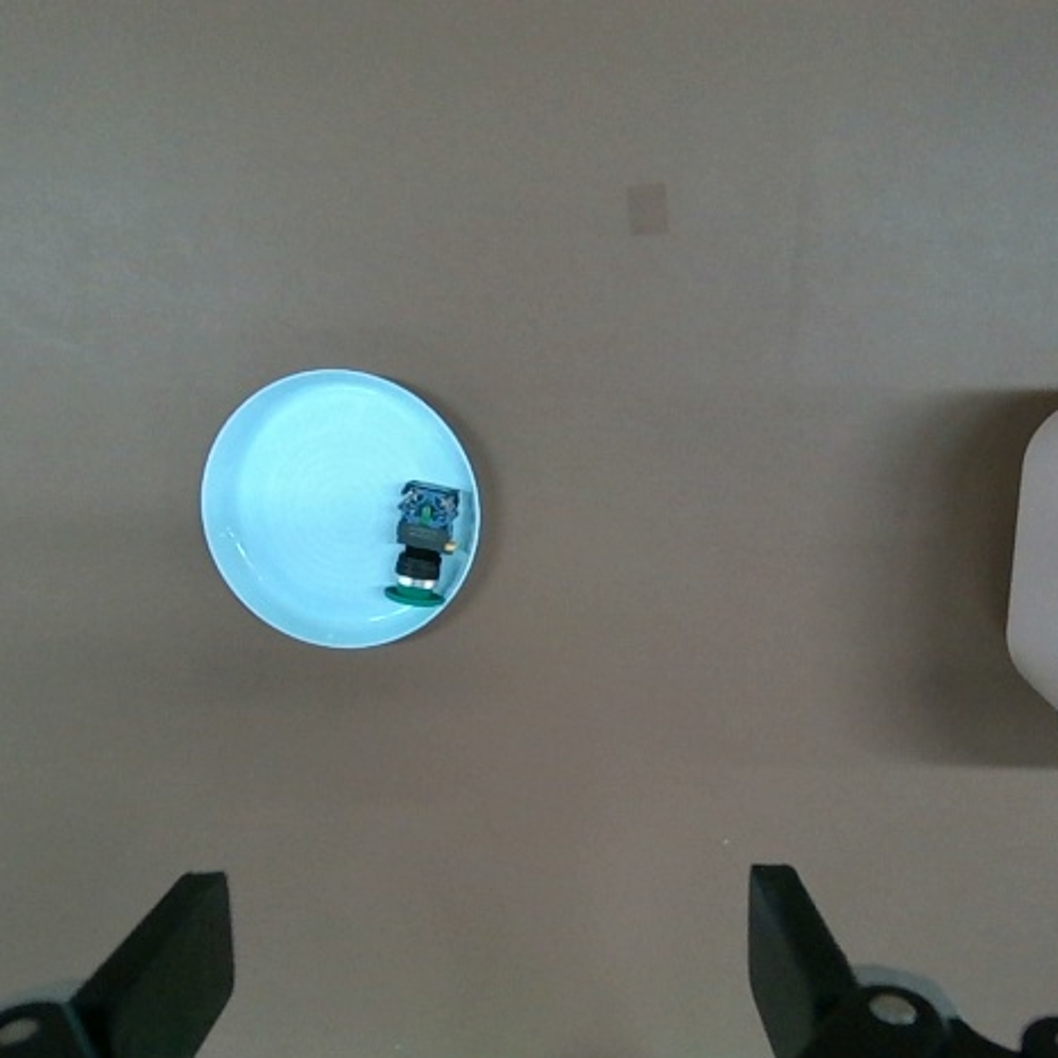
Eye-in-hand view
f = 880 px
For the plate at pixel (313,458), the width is 18 centimeters.
